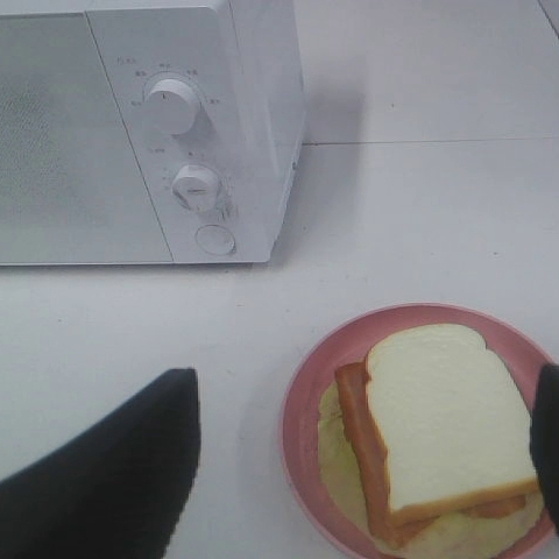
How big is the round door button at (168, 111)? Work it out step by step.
Actual span ~ 3.9 cm
Endpoints: (160, 129), (183, 83)
Span in pixels = sqrt((183 - 160)**2 + (129 - 83)**2) = 51 px
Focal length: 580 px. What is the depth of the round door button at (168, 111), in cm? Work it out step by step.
Distance = focal length * actual span / span in pixels = 580 * 3.9 / 51 = 44.4 cm
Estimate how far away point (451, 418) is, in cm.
37.7
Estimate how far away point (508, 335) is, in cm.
45.6
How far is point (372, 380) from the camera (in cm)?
40.2
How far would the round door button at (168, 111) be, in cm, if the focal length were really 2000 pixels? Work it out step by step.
Distance = focal length * actual span / span in pixels = 2000 * 3.9 / 51 = 152.9 cm
